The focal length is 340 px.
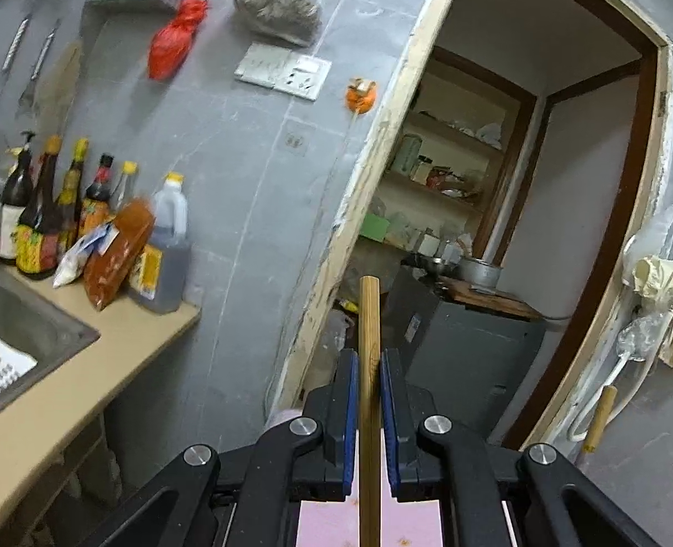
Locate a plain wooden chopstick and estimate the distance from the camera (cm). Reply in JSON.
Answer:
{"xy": [369, 329], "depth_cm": 13.2}

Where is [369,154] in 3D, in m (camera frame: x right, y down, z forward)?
(0.060, -0.224, 0.618)

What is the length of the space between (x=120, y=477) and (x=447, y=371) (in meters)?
1.149

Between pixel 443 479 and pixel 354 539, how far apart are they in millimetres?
316

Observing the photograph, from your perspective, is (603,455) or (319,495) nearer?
(319,495)

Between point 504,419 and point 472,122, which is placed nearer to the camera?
point 504,419

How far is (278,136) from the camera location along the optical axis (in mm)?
601

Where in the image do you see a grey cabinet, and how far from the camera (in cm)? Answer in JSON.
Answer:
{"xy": [473, 352], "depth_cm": 107.9}

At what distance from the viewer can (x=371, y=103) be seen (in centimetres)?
57.5

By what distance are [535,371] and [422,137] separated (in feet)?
4.747

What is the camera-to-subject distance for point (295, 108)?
0.587 metres

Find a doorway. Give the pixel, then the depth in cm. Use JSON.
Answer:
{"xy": [512, 218], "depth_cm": 169.1}

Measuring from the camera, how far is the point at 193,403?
72.9cm

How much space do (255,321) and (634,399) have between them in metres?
0.962

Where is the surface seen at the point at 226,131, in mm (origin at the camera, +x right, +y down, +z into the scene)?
(-218, -272, 599)

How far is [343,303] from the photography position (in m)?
1.931

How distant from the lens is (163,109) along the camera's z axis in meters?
0.588

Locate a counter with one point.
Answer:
[28, 418]

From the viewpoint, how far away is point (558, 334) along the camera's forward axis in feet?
3.409

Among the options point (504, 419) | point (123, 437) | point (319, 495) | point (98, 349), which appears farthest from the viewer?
point (504, 419)

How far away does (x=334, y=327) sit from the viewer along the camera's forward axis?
5.318 feet
